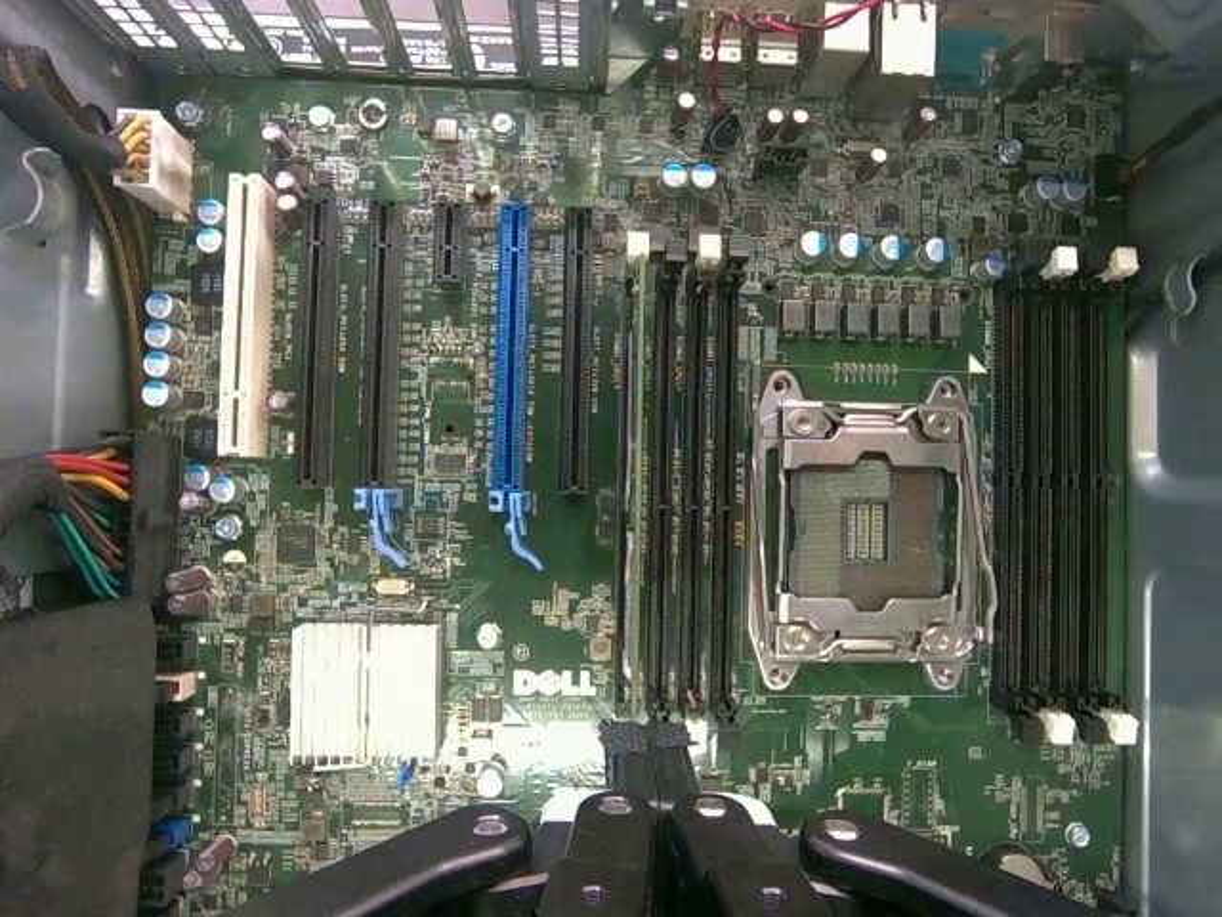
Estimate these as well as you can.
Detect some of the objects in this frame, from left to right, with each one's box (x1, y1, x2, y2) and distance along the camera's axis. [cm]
multicolored wire bundle: [46, 445, 132, 598], 20.3 cm
multicolored wire bundle: [111, 117, 151, 176], 21.4 cm
white power connector: [113, 109, 193, 222], 22.1 cm
green computer motherboard: [162, 80, 1125, 913], 22.7 cm
white PCI slot: [218, 174, 275, 458], 22.5 cm
black RAM slot: [298, 199, 342, 487], 23.3 cm
black expansion slot: [361, 203, 407, 487], 23.3 cm
black RAM slot: [433, 203, 468, 290], 23.6 cm
blue expansion slot: [489, 203, 544, 571], 23.3 cm
black RAM slot: [558, 206, 594, 495], 24.2 cm
black RAM slot: [613, 279, 640, 705], 24.4 cm
black RAM slot: [643, 262, 682, 718], 23.7 cm
black RAM slot: [678, 269, 710, 713], 24.4 cm
black RAM slot: [708, 245, 747, 726], 24.4 cm
black RAM slot: [995, 294, 1023, 703], 25.0 cm
black RAM slot: [1029, 294, 1064, 693], 24.6 cm
black RAM slot: [1081, 298, 1117, 705], 25.0 cm

